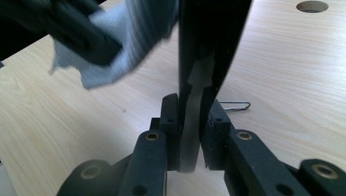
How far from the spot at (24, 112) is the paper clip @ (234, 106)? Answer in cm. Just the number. 33.4
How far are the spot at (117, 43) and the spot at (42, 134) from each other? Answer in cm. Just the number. 22.6
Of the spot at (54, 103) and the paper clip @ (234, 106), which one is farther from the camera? spot at (54, 103)
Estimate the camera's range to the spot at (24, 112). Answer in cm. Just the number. 29.4
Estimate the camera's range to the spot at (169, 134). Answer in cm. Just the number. 7.6
